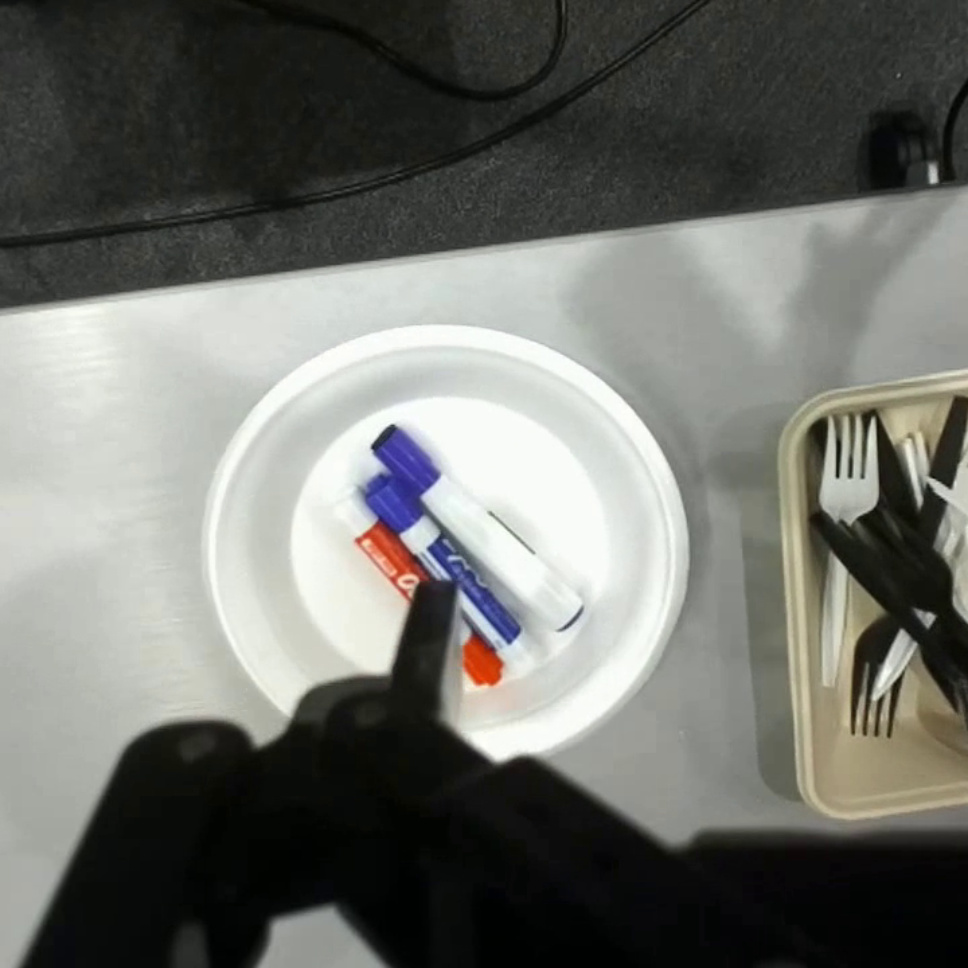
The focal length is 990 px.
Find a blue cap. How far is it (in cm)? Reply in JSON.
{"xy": [398, 452], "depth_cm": 44.6}
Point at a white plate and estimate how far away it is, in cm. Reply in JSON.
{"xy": [523, 425], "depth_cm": 45.9}
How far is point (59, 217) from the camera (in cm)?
112.5
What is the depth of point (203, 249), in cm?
114.1
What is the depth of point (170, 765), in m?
0.104
